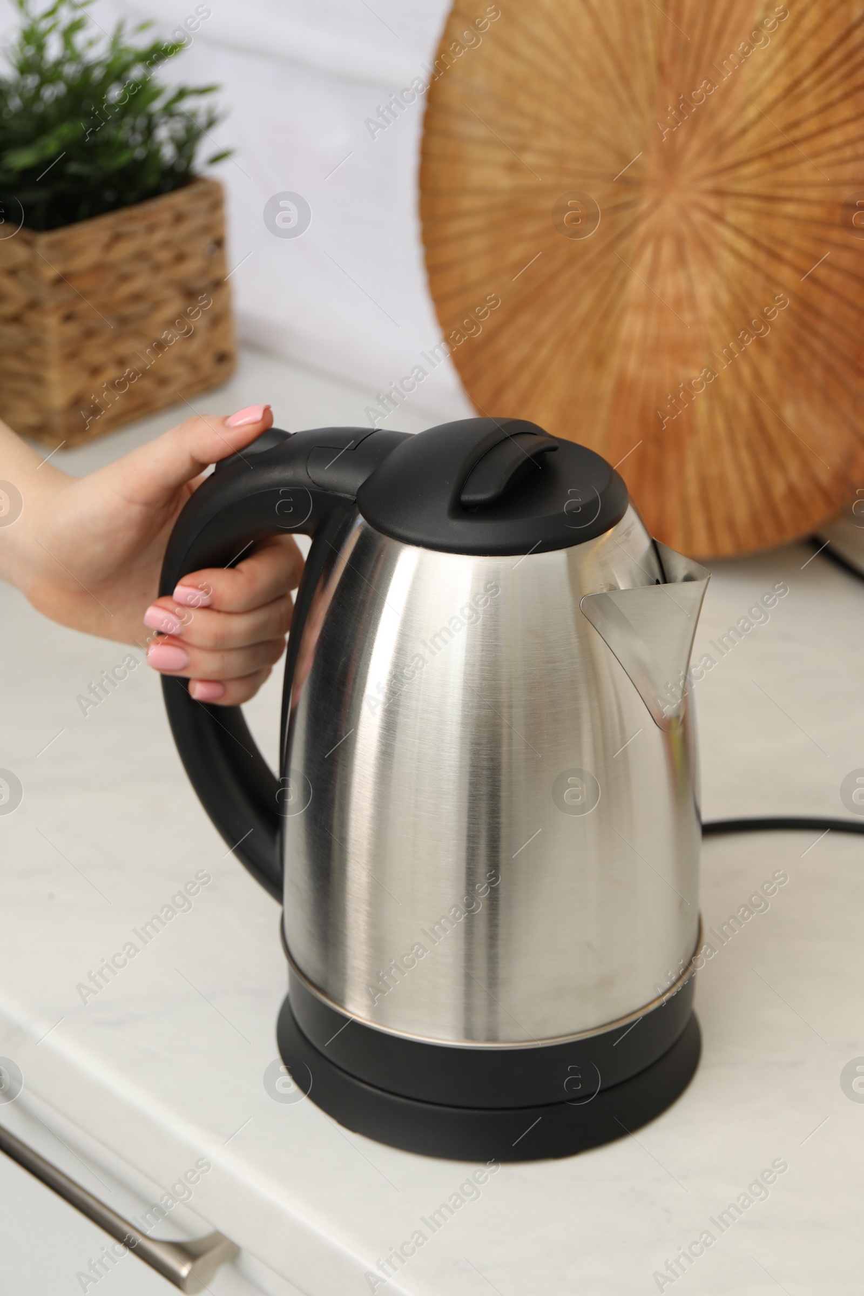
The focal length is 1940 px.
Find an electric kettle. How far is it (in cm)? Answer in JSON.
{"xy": [466, 782], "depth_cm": 64.7}
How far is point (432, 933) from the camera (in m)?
0.665
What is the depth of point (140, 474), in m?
0.800
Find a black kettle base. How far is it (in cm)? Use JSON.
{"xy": [487, 1122], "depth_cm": 69.6}
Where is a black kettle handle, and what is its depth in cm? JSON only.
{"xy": [222, 541], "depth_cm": 70.3}
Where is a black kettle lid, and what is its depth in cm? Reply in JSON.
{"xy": [491, 489], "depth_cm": 63.3}
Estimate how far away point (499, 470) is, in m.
0.639
